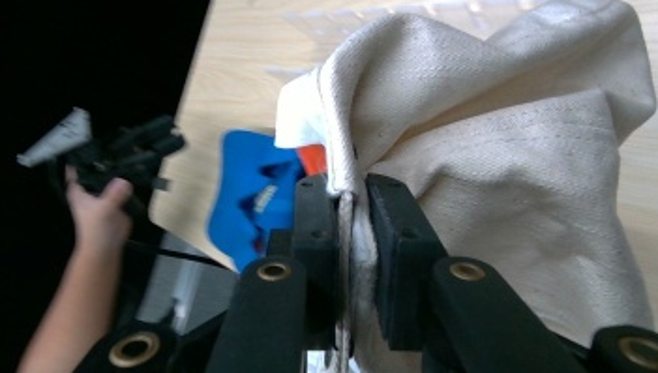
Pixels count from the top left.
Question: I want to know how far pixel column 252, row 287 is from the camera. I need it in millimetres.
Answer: 68 mm

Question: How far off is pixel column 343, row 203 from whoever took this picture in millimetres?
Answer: 95 mm

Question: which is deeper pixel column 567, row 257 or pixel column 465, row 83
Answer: pixel column 567, row 257

